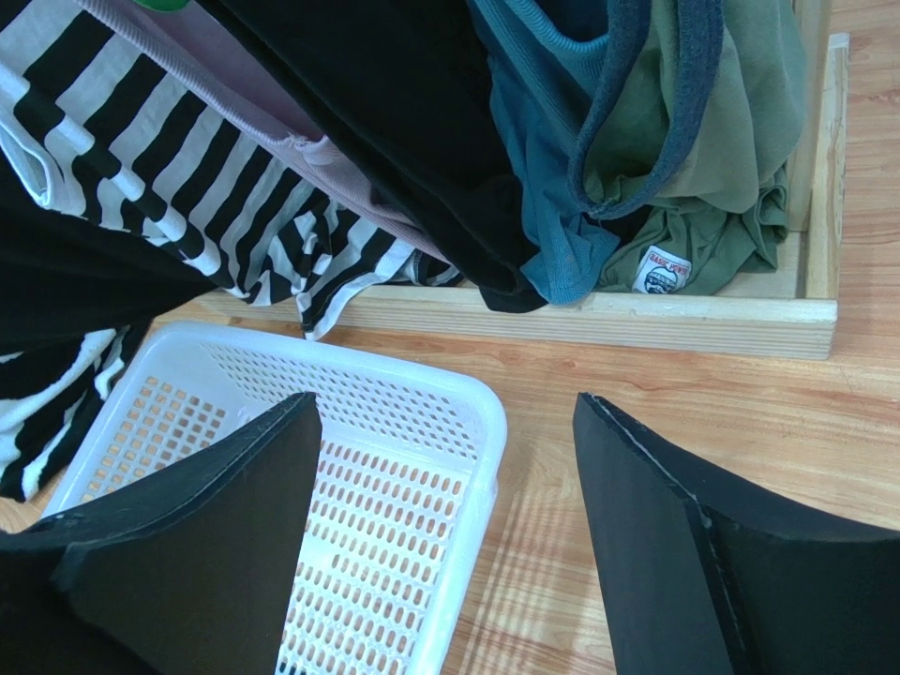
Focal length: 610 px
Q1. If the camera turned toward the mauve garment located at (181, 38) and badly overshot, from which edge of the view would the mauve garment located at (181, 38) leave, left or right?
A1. right

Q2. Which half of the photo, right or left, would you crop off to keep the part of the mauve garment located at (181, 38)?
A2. right

